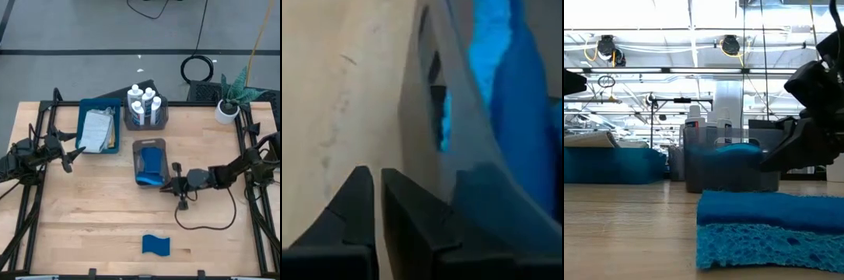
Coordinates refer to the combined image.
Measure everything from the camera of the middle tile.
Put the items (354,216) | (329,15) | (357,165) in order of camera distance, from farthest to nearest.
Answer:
1. (329,15)
2. (357,165)
3. (354,216)

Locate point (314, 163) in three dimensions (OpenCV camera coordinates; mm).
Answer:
(-48, 11, 147)

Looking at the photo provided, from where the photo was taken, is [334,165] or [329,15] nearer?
[334,165]

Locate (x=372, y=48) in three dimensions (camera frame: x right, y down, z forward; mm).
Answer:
(-31, -58, 212)

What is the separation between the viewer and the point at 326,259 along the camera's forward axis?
1.36 inches

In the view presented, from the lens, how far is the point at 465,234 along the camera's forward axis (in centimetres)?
6.8

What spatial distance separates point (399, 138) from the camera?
17.0 centimetres

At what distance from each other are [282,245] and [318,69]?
0.104m

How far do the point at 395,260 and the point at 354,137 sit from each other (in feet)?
0.281

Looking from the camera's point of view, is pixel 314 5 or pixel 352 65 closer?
pixel 352 65

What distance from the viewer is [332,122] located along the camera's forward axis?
16.5 centimetres

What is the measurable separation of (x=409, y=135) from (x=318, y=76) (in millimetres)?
66

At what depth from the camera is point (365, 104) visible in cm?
17.9

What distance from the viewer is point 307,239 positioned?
61 millimetres

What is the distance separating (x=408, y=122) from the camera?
6.53 inches

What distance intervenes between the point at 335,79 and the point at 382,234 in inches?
3.66

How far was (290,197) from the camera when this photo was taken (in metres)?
0.134
